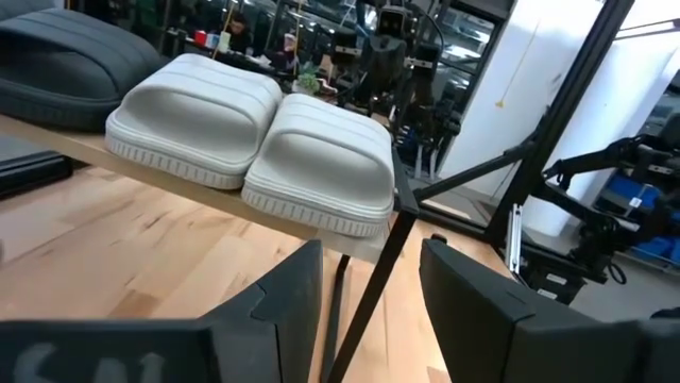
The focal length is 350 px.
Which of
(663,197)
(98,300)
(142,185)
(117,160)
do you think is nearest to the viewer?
(117,160)

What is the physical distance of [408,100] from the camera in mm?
629

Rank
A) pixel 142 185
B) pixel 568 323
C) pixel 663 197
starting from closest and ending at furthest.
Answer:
pixel 568 323 → pixel 142 185 → pixel 663 197

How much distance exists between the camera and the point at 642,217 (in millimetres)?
753

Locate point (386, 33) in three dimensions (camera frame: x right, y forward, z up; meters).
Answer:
(0.077, 0.604, 0.284)

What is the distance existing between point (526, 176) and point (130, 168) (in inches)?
29.97

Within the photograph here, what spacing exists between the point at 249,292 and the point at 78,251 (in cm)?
36.2

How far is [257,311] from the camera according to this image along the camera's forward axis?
0.200ft

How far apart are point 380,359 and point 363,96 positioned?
1.477ft

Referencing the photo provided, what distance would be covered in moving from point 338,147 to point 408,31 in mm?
474

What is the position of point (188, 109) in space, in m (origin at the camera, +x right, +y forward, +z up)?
(-0.099, 0.219, 0.055)

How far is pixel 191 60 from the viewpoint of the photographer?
26.8cm

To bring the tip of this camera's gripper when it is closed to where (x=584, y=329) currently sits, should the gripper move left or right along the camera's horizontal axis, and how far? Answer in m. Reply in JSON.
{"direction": "right", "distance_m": 0.022}

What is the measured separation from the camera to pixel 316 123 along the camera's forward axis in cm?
23.7

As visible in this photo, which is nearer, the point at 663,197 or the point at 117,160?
the point at 117,160

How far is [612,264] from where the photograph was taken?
0.841 metres

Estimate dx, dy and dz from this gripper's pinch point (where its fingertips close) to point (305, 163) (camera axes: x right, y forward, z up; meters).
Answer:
(-0.034, 0.110, 0.039)

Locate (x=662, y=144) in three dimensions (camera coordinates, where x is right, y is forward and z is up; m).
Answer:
(0.720, 0.765, 0.113)

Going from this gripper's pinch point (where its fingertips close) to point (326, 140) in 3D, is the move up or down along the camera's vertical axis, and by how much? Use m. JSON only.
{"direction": "up", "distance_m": 0.054}

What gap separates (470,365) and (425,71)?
2.004ft

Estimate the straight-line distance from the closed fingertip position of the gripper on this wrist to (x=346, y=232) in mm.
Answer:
113

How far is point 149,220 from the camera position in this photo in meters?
0.428

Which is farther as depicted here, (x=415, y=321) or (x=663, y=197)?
(x=663, y=197)

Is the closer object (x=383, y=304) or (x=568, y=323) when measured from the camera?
(x=568, y=323)

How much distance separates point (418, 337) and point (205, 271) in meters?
0.252

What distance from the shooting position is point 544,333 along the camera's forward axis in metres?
0.053

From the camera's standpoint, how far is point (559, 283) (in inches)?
32.62
